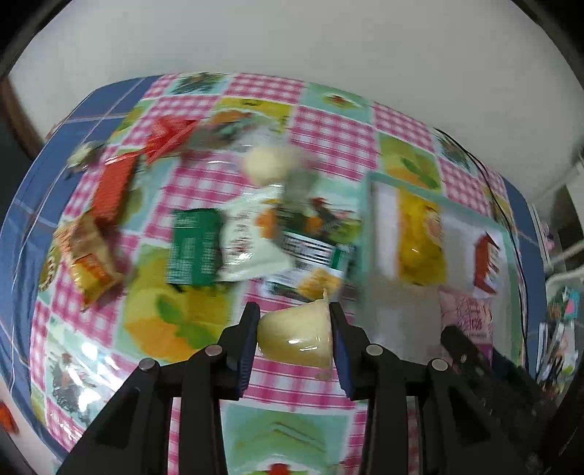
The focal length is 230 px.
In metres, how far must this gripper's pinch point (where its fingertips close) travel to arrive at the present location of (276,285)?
0.048

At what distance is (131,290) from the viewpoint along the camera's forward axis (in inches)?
6.94

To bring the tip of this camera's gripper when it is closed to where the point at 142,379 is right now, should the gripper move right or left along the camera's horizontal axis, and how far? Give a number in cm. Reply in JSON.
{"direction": "left", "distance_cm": 5.2}

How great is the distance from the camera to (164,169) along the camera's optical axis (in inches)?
8.93

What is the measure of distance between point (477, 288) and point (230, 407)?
1.069 feet

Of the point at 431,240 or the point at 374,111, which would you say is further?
the point at 374,111

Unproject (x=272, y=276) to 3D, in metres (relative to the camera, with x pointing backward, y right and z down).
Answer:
(-0.178, -0.015, 0.020)

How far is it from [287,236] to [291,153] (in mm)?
84

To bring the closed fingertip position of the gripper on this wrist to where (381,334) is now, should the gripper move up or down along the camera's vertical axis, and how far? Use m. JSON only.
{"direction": "down", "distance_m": 0.046}

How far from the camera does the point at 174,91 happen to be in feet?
0.910

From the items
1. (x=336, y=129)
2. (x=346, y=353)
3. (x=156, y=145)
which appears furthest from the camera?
(x=336, y=129)

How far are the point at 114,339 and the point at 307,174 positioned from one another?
0.898 ft

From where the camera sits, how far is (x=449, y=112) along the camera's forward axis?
0.292 metres

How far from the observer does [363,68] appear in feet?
0.901

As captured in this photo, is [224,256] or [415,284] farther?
[415,284]

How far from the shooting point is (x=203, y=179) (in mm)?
228

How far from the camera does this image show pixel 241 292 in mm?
194

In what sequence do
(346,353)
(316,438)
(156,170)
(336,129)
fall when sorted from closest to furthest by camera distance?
(346,353), (316,438), (156,170), (336,129)

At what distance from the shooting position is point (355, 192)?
0.812ft

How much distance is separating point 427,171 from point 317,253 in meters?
0.239

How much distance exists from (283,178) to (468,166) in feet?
1.246

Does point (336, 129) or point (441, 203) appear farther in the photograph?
point (336, 129)

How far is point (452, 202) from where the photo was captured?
9.26 inches

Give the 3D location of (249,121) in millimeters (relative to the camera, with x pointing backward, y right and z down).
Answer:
(-262, -56, -174)

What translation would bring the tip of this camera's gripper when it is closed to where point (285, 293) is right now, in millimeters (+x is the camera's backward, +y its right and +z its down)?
(-49, -4, 0)

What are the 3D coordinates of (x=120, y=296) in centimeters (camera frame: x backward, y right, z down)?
(-17.2, -16.9, 4.5)

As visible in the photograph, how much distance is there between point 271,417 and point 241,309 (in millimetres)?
103
